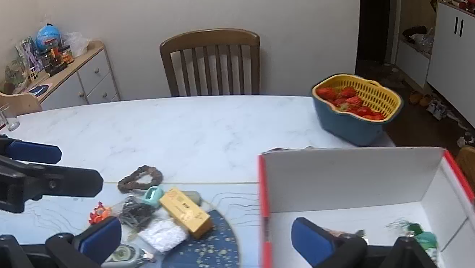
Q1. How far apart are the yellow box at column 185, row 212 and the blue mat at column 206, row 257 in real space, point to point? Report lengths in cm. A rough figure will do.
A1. 7 cm

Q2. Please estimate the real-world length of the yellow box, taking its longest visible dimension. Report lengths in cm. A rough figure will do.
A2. 8 cm

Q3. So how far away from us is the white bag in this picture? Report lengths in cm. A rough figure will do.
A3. 35 cm

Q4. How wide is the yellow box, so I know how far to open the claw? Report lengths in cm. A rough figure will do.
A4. 4 cm

